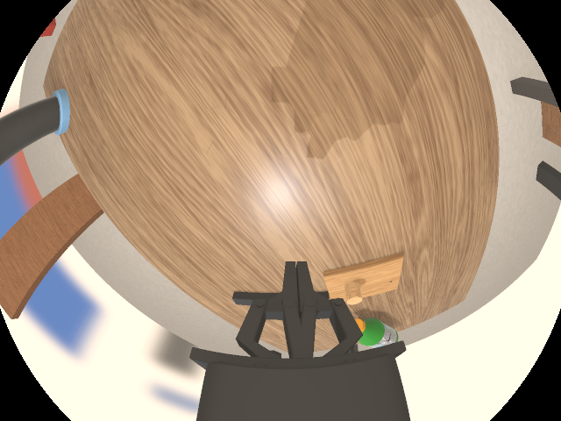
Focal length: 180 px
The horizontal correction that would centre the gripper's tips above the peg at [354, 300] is 16.6 cm.
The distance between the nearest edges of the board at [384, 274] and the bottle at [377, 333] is 6.9 cm.
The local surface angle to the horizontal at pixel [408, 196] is 0 degrees.
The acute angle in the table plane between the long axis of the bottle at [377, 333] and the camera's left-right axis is 44 degrees.
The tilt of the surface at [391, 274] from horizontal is 0 degrees.
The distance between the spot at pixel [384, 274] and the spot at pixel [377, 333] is 17.0 cm.
